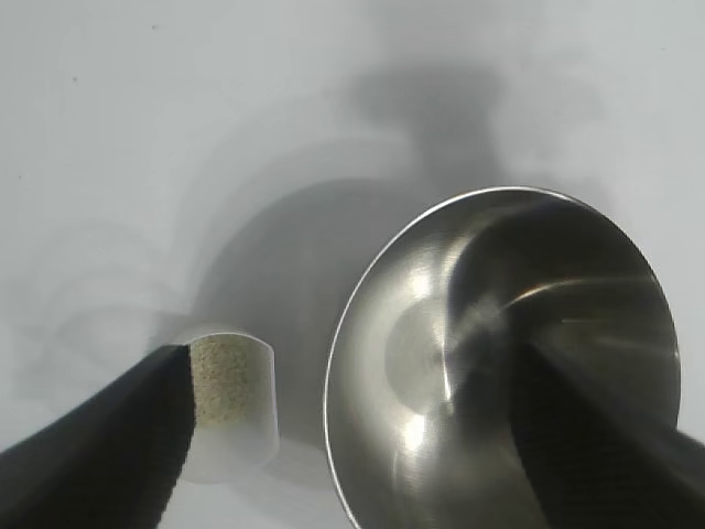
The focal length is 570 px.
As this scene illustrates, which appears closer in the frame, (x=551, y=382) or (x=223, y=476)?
(x=551, y=382)

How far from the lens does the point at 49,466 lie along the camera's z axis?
0.075 m

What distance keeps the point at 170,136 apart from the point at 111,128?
31 millimetres

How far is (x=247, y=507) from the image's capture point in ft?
1.173

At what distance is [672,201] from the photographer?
17.12 inches

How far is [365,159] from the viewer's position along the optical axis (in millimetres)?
364

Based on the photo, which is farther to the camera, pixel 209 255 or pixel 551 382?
pixel 209 255

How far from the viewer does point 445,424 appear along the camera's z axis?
378mm

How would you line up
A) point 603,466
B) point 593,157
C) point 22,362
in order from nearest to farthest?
point 603,466 < point 22,362 < point 593,157

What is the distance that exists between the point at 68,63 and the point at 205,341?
0.563 feet

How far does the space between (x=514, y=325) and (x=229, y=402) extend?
186mm

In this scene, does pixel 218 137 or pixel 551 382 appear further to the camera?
pixel 218 137

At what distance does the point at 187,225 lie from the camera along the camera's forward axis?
337 millimetres

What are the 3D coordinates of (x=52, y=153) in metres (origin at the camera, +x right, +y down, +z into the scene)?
(-0.168, -0.053, 0.315)

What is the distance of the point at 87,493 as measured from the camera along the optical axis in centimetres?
7.8

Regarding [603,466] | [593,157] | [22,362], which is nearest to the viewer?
[603,466]

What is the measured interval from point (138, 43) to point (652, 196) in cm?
36.8

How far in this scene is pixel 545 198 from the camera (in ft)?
1.026

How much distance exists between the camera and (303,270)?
0.357m

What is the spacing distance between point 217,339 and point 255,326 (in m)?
0.024

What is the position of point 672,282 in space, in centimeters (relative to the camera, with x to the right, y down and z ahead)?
(23.9, 2.5, 43.9)

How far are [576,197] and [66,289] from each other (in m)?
0.337

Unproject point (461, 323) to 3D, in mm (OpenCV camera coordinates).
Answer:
(67, 48, 378)
